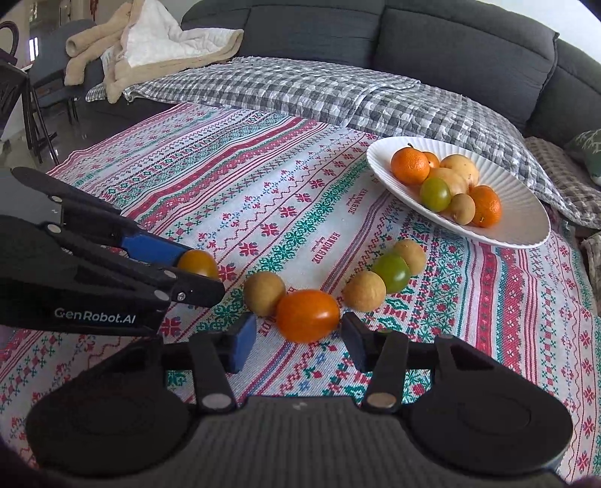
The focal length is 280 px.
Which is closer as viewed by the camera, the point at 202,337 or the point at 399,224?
the point at 202,337

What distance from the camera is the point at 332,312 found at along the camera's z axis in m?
0.148

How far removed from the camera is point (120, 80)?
2.291 feet

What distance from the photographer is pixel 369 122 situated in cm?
39.0

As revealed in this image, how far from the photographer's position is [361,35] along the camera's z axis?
2.396 ft

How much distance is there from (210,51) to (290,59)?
384mm

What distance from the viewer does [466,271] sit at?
20.1cm

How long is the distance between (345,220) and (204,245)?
122 millimetres

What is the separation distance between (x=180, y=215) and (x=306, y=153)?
172 mm

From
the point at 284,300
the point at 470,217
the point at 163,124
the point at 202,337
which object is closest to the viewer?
the point at 202,337

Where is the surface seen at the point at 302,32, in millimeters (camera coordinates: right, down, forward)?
(16, -835, 801)

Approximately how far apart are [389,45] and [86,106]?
1355 millimetres

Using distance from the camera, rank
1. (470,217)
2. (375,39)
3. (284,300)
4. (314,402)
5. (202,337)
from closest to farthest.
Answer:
1. (314,402)
2. (202,337)
3. (284,300)
4. (470,217)
5. (375,39)

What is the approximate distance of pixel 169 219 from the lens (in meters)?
0.226

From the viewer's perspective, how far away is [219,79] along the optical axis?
51.2 centimetres

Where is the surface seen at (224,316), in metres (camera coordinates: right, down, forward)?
(-0.046, 0.038, 0.168)

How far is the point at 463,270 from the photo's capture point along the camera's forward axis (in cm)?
20.2

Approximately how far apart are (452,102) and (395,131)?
361mm

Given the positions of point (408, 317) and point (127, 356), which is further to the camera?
point (408, 317)

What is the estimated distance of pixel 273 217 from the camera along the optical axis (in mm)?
243

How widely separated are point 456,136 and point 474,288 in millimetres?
269

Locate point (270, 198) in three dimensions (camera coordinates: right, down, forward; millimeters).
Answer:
(-26, -53, 259)

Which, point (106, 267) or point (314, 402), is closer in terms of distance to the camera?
point (314, 402)
